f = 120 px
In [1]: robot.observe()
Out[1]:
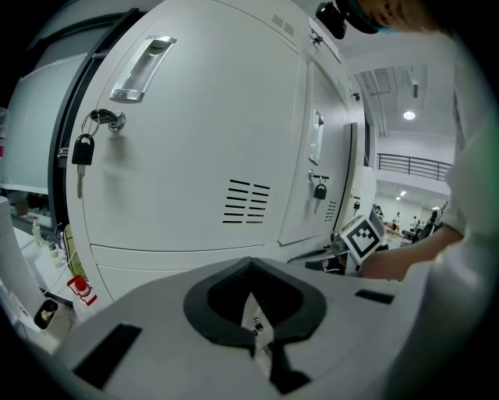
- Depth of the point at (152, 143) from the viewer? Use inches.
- 3.6 inches
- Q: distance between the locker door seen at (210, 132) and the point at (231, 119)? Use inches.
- 1.3 inches
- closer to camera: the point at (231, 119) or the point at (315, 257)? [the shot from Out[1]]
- the point at (231, 119)
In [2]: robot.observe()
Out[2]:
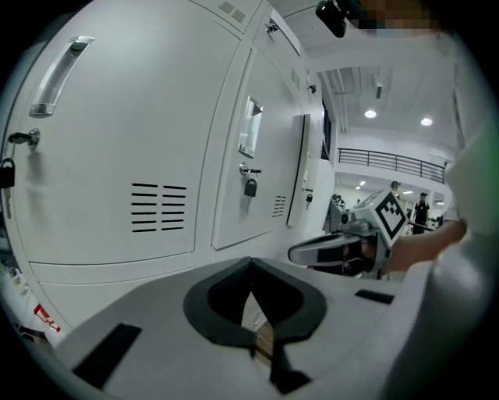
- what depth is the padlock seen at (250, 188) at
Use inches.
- 6.8 inches
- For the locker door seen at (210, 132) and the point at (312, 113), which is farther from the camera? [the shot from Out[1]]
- the point at (312, 113)
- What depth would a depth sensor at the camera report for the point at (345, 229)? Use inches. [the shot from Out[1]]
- 7.6 inches
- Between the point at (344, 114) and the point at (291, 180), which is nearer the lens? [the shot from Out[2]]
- the point at (291, 180)
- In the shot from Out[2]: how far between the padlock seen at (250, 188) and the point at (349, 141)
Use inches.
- 308.5 inches
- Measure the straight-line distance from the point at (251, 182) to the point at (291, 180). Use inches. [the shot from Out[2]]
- 9.2 inches
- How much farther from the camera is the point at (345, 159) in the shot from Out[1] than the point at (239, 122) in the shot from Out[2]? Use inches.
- 5.8 inches
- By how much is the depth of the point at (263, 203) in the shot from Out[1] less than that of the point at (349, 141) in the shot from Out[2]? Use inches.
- 186.5 inches
